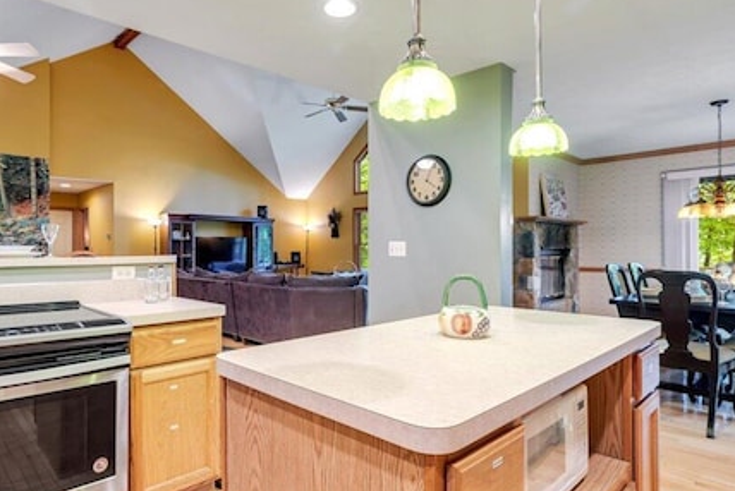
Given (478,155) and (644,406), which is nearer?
(644,406)

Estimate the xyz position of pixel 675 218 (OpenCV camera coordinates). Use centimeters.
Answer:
(373, -33, 625)

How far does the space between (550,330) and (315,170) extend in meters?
9.64

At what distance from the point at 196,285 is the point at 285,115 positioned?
13.5 feet

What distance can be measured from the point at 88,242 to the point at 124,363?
915 centimetres

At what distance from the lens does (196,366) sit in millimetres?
2068

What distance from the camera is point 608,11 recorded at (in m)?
2.61

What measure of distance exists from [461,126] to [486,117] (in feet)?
0.63

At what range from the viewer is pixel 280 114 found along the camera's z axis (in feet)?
28.9

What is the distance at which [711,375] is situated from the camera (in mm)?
3274

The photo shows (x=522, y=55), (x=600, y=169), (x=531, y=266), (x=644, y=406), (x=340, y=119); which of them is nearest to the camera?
(x=644, y=406)

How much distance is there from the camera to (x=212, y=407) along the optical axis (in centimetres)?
212

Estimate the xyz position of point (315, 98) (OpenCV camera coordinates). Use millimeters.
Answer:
(-1041, -2798, 8832)

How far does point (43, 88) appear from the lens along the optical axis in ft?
23.4

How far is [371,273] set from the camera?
390 centimetres

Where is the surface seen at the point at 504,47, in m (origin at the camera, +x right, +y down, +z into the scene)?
(0.81, -1.22, 2.98)

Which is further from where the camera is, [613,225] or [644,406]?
[613,225]

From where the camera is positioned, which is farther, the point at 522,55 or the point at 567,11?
the point at 522,55

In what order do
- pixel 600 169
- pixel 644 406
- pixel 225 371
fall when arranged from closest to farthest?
pixel 225 371, pixel 644 406, pixel 600 169

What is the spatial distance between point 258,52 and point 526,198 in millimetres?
4020

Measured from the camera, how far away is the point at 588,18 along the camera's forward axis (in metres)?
2.68

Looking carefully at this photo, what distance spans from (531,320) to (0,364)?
1954mm

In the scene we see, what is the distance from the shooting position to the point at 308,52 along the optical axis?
115 inches
